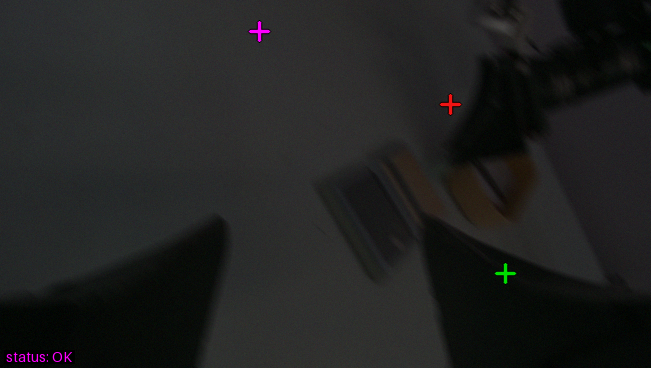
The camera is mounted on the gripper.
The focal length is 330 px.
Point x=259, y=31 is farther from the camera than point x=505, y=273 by 25.6 centimetres.
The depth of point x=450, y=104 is 51.6 centimetres.
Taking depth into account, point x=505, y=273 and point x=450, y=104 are 48.2 centimetres apart.
